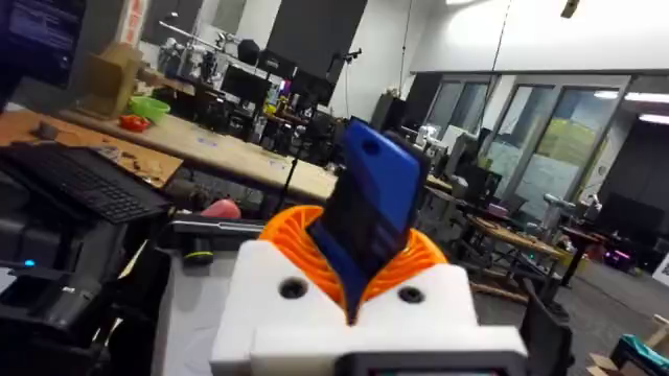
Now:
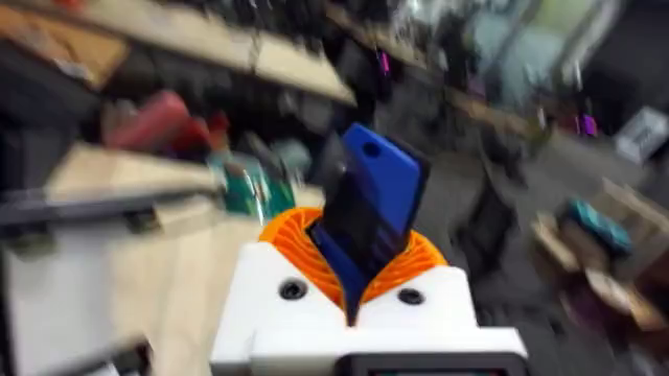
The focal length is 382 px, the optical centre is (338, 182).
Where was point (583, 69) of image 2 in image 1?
[602, 199]
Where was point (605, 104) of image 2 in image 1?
[632, 234]
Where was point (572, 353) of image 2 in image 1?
out of view
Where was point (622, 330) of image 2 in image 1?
out of view
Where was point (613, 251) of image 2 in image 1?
out of view
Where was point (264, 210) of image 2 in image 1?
hidden
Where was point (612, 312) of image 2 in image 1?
out of view
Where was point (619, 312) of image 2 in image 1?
out of view
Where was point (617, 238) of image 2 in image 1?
out of view
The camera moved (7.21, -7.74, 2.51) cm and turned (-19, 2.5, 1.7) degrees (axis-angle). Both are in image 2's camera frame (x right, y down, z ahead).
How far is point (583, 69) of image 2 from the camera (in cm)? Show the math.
Match in image 1: (602, 199)
Lens distortion: small
Corrected for the turn = (602, 199) rotated by (19, -2.5, -1.7) degrees = (587, 63)
Disparity in y = 63 - 69 = -6 px, too small to triangulate
Estimated depth ≈ 469.2 cm
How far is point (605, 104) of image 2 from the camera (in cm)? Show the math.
Match in image 1: (632, 234)
Lens distortion: small
Corrected for the turn = (632, 234) rotated by (19, -2.5, -1.7) degrees = (610, 98)
Disparity in y = 98 - 104 = -6 px, too small to triangulate
Estimated depth ≈ 470.5 cm
